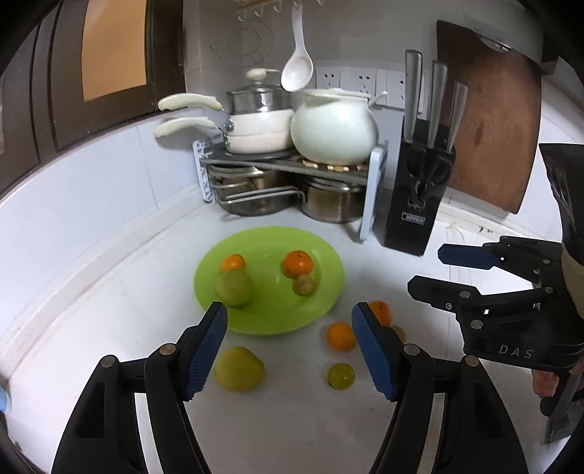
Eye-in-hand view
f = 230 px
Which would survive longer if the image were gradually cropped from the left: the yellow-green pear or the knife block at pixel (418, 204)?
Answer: the knife block
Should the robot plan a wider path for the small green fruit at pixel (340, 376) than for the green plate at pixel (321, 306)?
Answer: no
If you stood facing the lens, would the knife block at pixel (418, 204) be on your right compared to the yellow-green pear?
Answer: no
